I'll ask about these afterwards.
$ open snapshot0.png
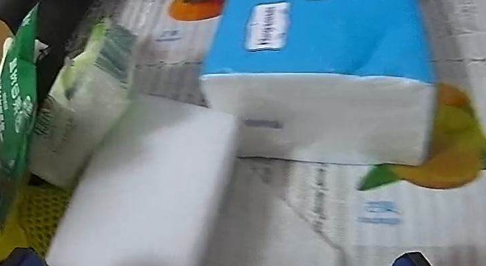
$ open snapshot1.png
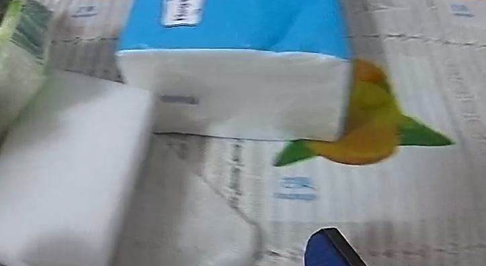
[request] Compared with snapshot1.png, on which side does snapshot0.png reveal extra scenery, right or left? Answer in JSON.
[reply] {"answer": "left"}
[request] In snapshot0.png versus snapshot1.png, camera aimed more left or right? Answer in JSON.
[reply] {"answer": "left"}
